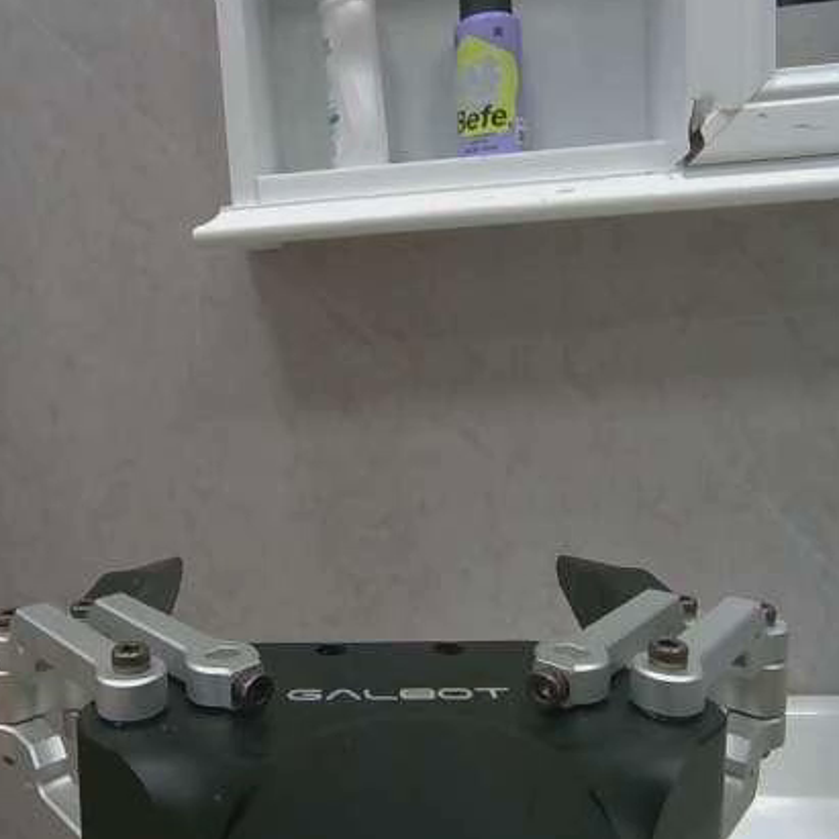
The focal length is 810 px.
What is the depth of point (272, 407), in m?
0.637
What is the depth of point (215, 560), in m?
0.663
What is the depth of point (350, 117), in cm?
53.3
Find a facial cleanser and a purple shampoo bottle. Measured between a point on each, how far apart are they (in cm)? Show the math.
Facial cleanser: pixel (348, 58), depth ≈ 52.8 cm
Purple shampoo bottle: pixel (490, 66), depth ≈ 51.2 cm
Gap across the image ≈ 9.2 cm
Depth gap = 52.8 - 51.2 = 1.6 cm
Distance = sqrt(gap across the image^2 + depth gap^2) = sqrt(9.2^2 + 1.6^2) = 9.3 cm
